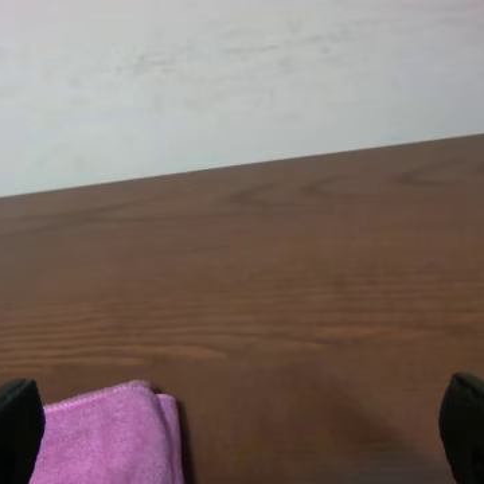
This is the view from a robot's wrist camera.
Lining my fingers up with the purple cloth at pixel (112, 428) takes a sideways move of 2.7 inches to the left.
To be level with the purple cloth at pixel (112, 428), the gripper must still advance 4.1 inches.
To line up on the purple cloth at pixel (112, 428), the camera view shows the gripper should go down.
